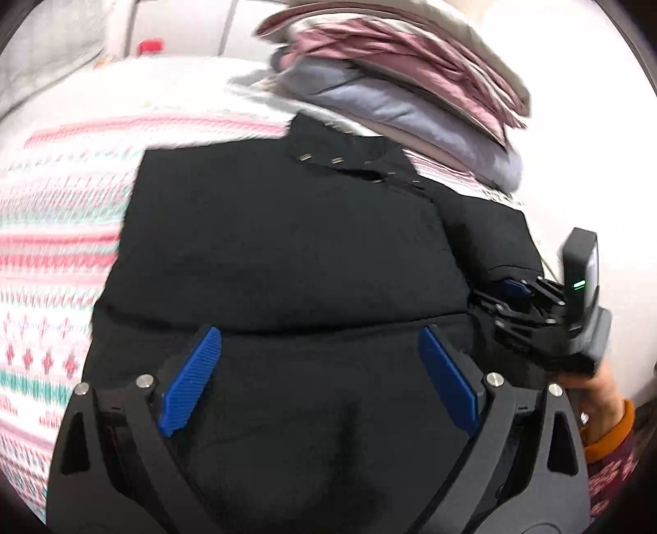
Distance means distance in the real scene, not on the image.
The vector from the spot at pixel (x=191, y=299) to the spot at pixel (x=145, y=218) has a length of 9 centimeters.
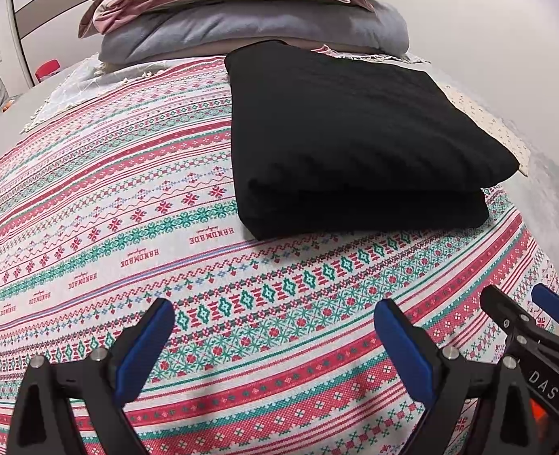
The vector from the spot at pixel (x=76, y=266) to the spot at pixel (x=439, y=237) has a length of 36 centimeters.
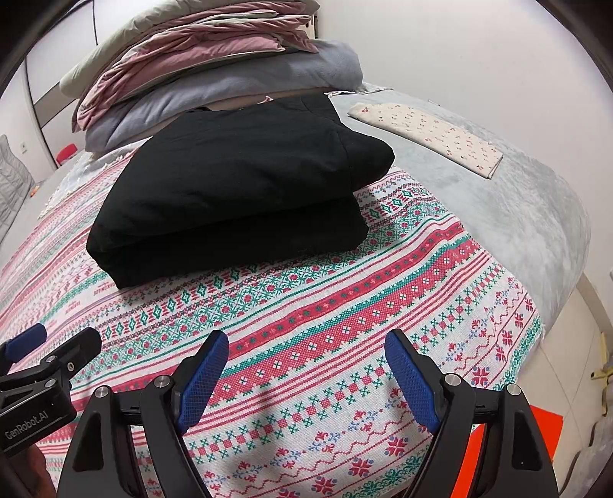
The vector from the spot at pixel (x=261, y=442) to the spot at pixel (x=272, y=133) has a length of 27 centimeters.
